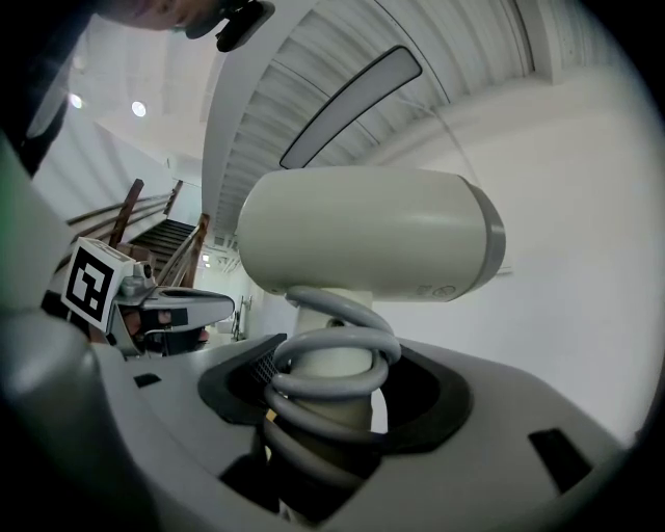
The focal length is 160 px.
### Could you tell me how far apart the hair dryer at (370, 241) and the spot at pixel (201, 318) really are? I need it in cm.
About 18.2 centimetres.

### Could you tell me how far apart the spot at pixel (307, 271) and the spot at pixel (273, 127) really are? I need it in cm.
About 162.1 centimetres.

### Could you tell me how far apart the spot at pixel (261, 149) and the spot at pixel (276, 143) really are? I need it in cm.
About 18.3 centimetres.

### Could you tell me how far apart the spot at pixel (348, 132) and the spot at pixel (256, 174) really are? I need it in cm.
About 118.3 centimetres.

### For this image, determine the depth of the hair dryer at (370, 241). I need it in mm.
About 69 millimetres.

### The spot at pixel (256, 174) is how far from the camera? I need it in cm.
About 163.1 centimetres.

